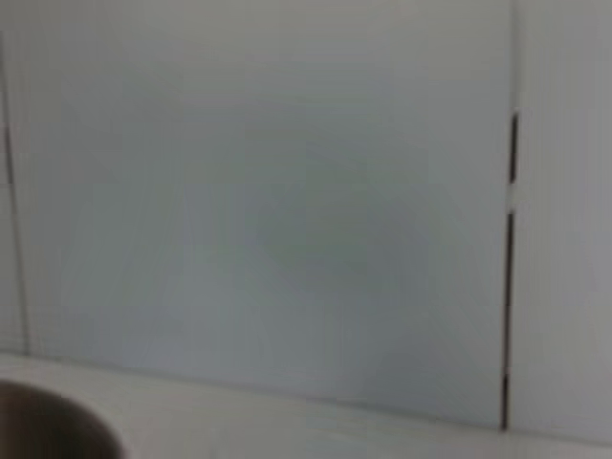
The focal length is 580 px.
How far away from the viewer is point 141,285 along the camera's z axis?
506 mm

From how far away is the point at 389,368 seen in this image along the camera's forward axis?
45.6cm

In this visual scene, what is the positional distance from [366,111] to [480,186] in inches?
3.89

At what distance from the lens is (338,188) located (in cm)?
44.2

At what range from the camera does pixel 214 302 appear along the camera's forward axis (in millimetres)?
489

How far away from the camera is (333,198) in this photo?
44.5 centimetres

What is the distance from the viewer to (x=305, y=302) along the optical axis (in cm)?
46.5

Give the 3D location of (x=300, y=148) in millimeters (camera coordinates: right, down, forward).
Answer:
(-9, -63, 446)

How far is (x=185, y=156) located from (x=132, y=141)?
50 millimetres

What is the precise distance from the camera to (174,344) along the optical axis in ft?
1.663

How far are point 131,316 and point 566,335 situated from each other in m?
0.356

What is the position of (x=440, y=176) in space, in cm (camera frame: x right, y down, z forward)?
(9.3, -4.0, 42.1)

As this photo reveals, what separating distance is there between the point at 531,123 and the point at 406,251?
0.406 feet

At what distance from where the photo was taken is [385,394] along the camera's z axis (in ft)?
1.513

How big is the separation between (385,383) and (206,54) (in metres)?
0.294

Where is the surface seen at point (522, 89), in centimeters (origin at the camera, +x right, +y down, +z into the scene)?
(14.3, -9.6, 39.7)

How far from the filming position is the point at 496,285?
0.422 metres

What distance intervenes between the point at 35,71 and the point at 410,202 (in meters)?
0.336
